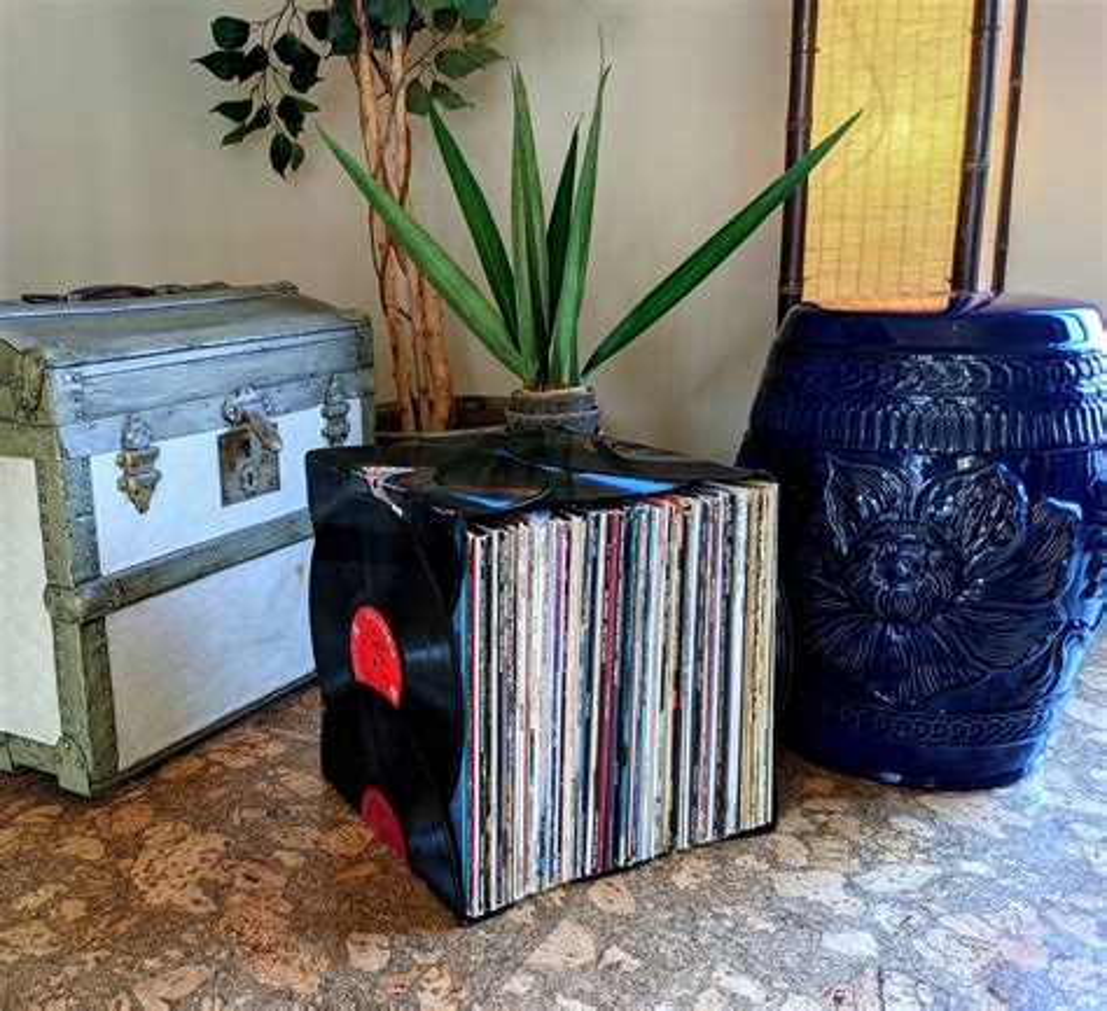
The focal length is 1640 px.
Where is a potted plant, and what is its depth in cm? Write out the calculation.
Pixel: (549, 265)
Endpoints: (414, 260), (802, 180)
Apparent size = sqrt((802 - 414)^2 + (260 - 180)^2) = 396 px
Physical size: about 41.4 cm
Depth = focal length * physical size / apparent size = 1640 * 41.4 / 396 = 171.5 cm
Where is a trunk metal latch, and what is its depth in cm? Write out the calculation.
Pixel: (248, 449)
Endpoints: (246, 500), (251, 388)
Apparent size = sqrt((251 - 246)^2 + (500 - 388)^2) = 112 px
Physical size: about 11.4 cm
Depth = focal length * physical size / apparent size = 1640 * 11.4 / 112 = 166.9 cm
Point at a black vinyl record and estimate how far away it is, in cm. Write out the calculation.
Pixel: (386, 626)
Endpoints: (337, 507), (451, 790)
Apparent size = sqrt((451 - 337)^2 + (790 - 507)^2) = 305 px
Physical size: about 26.1 cm
Depth = focal length * physical size / apparent size = 1640 * 26.1 / 305 = 140.3 cm
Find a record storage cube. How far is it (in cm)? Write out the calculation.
Pixel: (542, 666)
Endpoints: (314, 605), (771, 727)
Apparent size = sqrt((771 - 314)^2 + (727 - 605)^2) = 473 px
Physical size: about 40.2 cm
Depth = focal length * physical size / apparent size = 1640 * 40.2 / 473 = 139.4 cm
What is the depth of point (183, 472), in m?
1.61
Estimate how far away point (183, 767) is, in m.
1.61
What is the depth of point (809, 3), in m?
1.73
